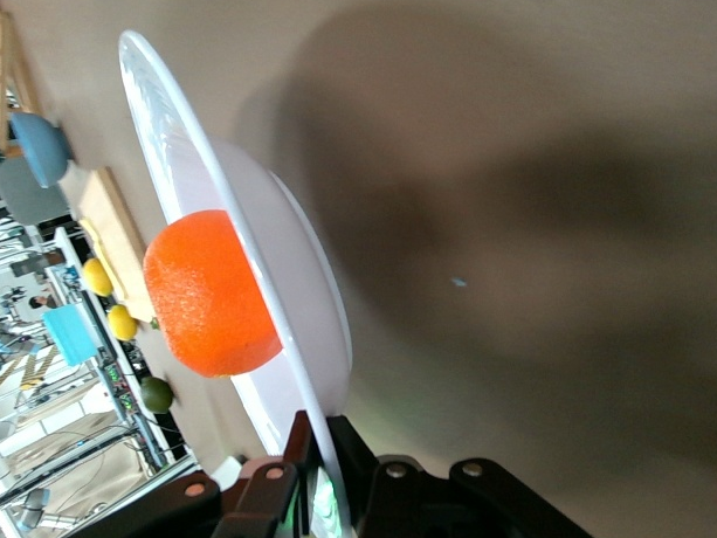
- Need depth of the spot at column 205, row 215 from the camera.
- 0.190 m
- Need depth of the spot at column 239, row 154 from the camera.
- 0.157 m
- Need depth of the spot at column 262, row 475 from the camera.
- 0.116 m
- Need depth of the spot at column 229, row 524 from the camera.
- 0.090 m
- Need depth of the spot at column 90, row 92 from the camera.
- 0.538 m
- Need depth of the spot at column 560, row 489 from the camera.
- 0.185 m
